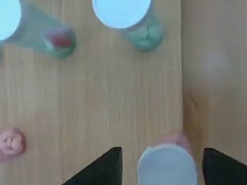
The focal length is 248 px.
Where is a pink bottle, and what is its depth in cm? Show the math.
Position in the image: (167, 174)
Edges: (137, 179), (194, 164)
Size in pixels = sqrt((194 - 137)**2 + (179 - 164)**2) = 59 px
True size ~ 2.5 cm
Depth = focal length * true size / size in pixels = 248 * 2.5 / 59 = 10.5 cm
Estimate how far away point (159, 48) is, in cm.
16.3
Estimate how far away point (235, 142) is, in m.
0.201
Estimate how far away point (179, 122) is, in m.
0.164
